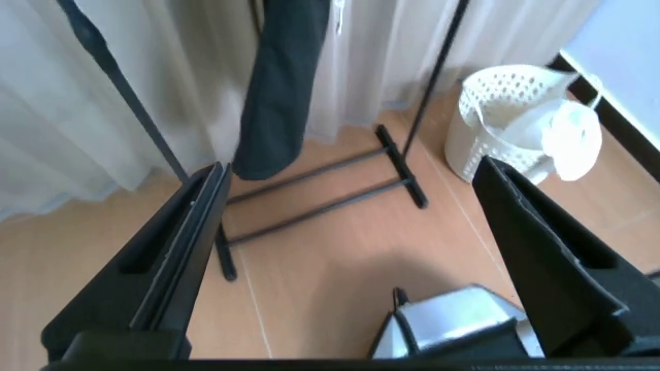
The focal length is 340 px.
Query: i need the depth for the surface at <139, 29>
Use a full sentence.
Result: The range from the camera to the surface at <139, 29> is 81.2cm.
Query: Find the real distance, not the image one, between the surface at <535, 80> and the surface at <600, 212>. Use a full sentence.
Result: Measured point to point, the surface at <535, 80> and the surface at <600, 212> are 59.5cm apart.
Query: If you measured straight from the surface at <335, 54> to the surface at <607, 206> with a ruler, what would you get? Use a full sentence.
Result: Taking depth into account, the surface at <335, 54> and the surface at <607, 206> are 124.7cm apart.
